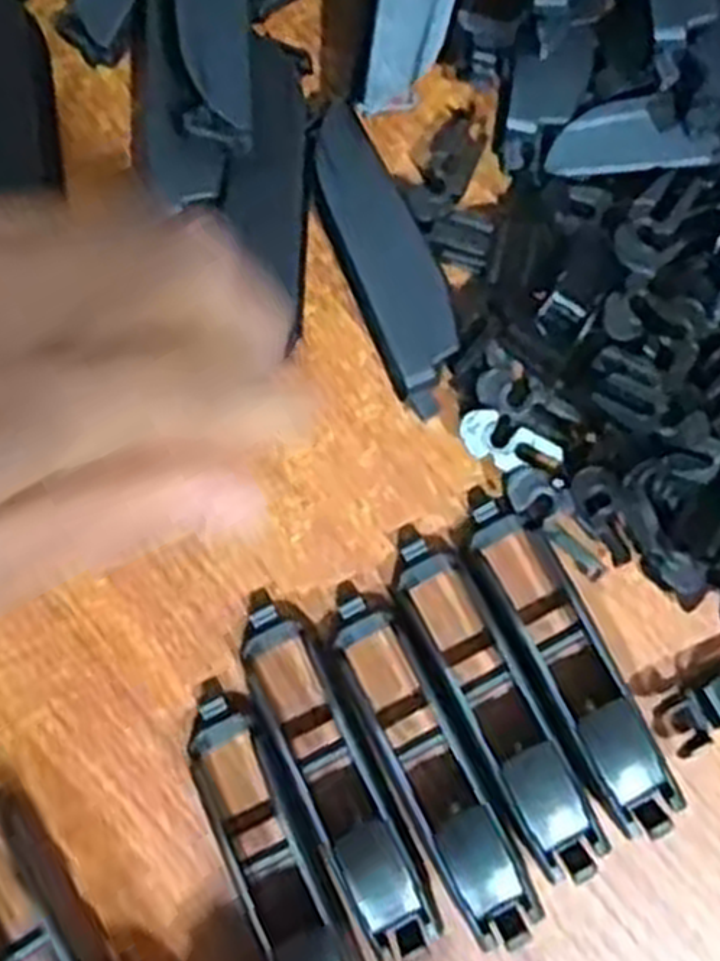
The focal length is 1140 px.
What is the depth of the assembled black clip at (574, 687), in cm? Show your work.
Opposite edges: (482, 500), (660, 834)
Physical size ≈ 8.2 cm
Apparent size = √((660 − 482)² + (834 − 500)²) = 378 px
Distance = focal length × physical size / apparent size = 1140 × 8.2 / 378 = 24.7 cm
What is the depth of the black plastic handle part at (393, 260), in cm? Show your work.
Opposite edges: (319, 112), (441, 382)
Physical size ≈ 6.9 cm
Apparent size = √((441 − 319)² + (382 − 112)²) = 296 px
Distance = focal length × physical size / apparent size = 1140 × 6.9 / 296 = 26.6 cm
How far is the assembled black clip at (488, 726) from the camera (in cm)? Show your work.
Opposite edges: (401, 538), (586, 877)
Physical size ≈ 8.3 cm
Apparent size = √((586 − 401)² + (877 − 538)²) = 386 px
Distance = focal length × physical size / apparent size = 1140 × 8.3 / 386 = 24.5 cm
